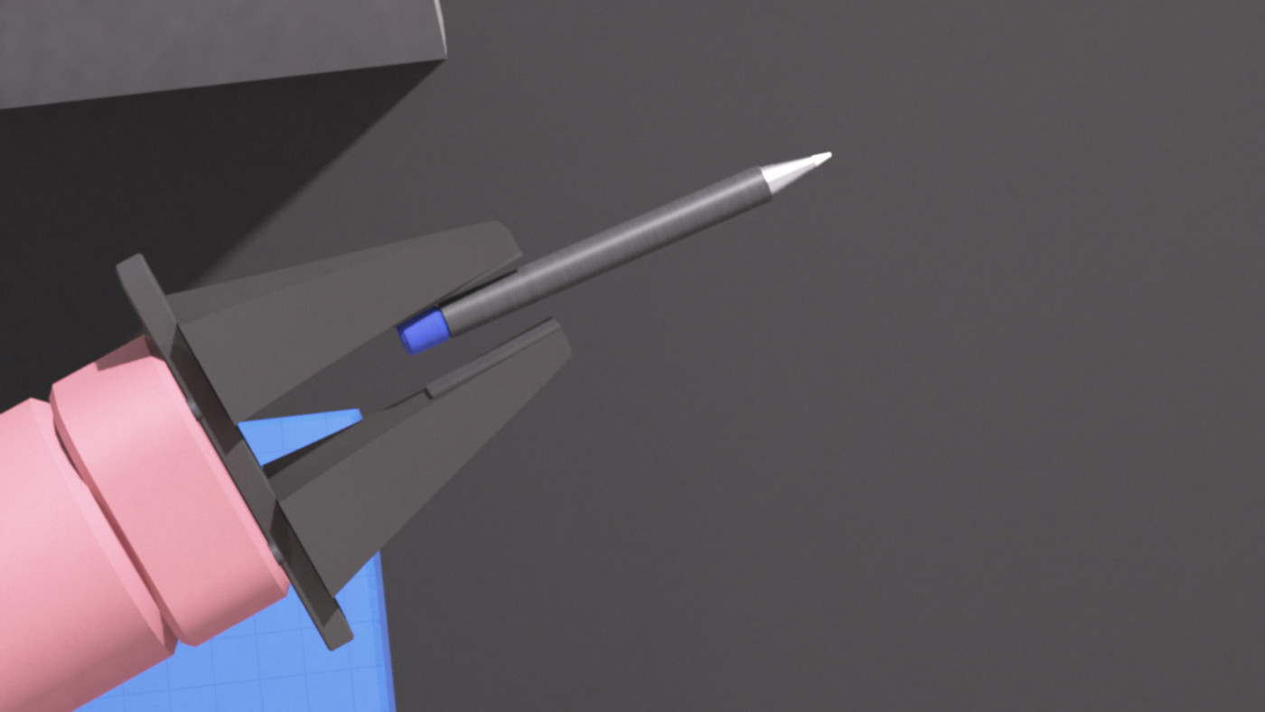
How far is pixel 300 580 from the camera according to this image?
2.181 feet

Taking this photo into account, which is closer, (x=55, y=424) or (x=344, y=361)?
(x=55, y=424)

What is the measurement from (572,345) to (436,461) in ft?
3.105

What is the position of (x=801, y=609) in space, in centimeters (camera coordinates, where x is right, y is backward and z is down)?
(8.2, -159.1, 12.3)

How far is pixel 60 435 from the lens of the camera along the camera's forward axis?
2.106 feet

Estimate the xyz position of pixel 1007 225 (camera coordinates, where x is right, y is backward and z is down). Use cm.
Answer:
(18.6, -162.6, -6.5)

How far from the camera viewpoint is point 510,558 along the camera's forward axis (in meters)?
1.596

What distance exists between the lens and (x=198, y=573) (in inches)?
25.41

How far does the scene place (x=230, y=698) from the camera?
0.837 meters

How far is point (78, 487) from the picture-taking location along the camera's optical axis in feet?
2.091

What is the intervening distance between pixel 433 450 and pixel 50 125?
1.010 m

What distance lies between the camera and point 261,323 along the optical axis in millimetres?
651

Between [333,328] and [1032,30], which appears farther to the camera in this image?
[1032,30]

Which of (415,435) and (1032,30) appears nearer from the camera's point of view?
(415,435)

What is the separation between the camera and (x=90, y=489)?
2.095 feet

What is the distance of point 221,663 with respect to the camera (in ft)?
2.752

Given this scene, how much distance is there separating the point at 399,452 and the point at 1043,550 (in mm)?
964

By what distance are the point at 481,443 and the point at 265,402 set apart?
4.7 centimetres

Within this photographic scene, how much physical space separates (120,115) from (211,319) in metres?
1.014

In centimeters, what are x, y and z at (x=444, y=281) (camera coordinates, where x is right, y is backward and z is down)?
(-3.8, -66.4, -1.5)

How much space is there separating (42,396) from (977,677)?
1.561 ft
